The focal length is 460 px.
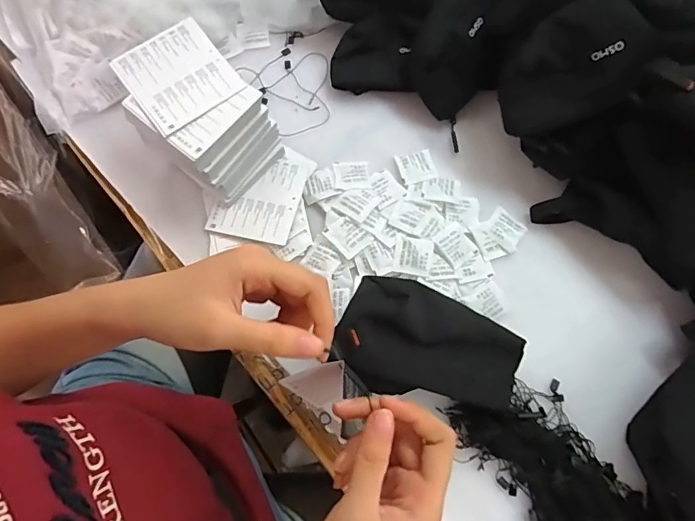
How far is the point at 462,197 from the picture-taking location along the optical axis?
504 mm

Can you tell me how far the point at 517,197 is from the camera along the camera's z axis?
0.510 meters

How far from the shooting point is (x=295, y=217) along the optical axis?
0.490 meters

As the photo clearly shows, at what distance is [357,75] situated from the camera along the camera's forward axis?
0.541 m

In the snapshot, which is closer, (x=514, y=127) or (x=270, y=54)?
(x=514, y=127)

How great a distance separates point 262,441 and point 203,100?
94.1 centimetres

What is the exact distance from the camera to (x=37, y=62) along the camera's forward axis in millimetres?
558

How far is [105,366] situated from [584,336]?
1.668 feet

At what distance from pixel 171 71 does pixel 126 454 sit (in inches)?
13.75

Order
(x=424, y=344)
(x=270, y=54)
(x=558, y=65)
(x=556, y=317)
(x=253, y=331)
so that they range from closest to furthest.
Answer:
(x=253, y=331)
(x=424, y=344)
(x=558, y=65)
(x=556, y=317)
(x=270, y=54)

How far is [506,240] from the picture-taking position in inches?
19.34

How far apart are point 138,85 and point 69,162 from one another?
324 millimetres

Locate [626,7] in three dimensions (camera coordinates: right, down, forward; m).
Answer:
(0.242, -0.219, 0.398)

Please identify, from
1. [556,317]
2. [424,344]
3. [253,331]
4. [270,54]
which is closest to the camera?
[253,331]

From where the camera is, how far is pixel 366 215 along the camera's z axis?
0.482 metres

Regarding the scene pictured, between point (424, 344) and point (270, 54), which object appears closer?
point (424, 344)

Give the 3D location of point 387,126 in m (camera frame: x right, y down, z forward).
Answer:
(0.047, -0.157, 0.536)

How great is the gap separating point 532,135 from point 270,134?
27.0 cm

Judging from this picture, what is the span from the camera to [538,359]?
462mm

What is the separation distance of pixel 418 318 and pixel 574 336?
7.91 inches

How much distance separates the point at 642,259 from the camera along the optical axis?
48.8cm

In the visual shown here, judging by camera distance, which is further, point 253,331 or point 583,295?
point 583,295

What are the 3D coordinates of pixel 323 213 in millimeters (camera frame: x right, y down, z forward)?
(-25, -51, 496)
